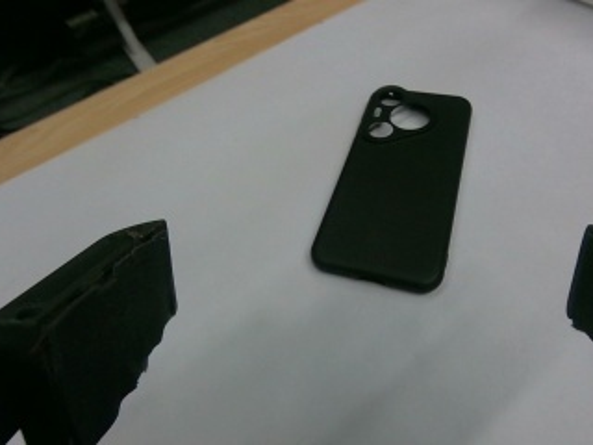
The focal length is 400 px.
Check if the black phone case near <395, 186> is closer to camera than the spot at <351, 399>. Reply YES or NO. NO
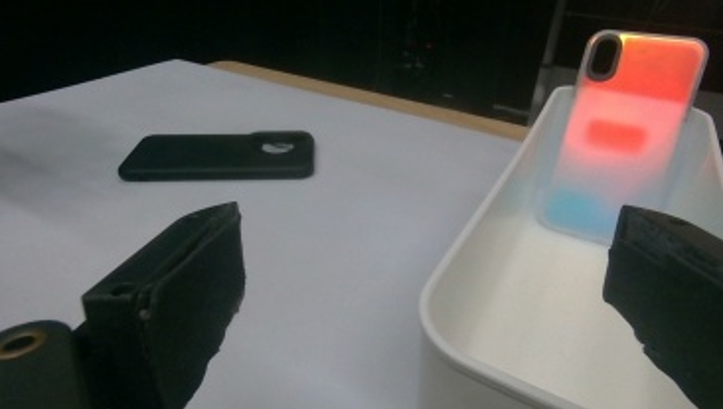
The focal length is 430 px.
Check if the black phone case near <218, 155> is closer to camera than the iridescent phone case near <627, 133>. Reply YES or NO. NO
